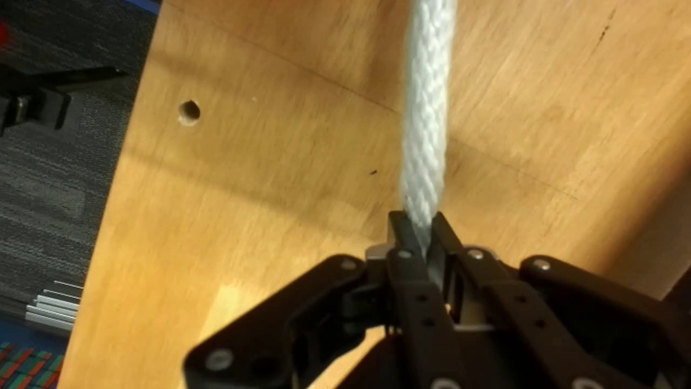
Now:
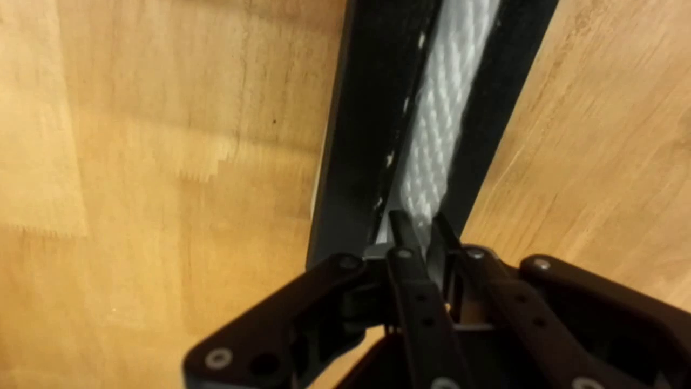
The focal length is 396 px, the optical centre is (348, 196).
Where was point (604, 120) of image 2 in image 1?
out of view
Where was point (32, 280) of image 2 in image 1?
out of view
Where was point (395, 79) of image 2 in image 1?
out of view
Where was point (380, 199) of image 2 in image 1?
moved
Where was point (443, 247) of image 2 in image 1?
on the gripper
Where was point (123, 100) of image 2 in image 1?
out of view
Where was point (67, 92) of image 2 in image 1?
out of view
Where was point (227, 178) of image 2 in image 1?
out of view
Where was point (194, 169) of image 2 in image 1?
out of view
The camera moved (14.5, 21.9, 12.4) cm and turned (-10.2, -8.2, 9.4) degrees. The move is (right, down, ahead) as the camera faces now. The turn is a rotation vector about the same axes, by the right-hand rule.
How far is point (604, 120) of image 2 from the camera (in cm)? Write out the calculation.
In image 1: out of view, so can't triangulate
Depth ≈ 20.2 cm
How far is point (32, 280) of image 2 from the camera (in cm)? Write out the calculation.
In image 1: out of view, so can't triangulate
Depth ≈ 27.0 cm
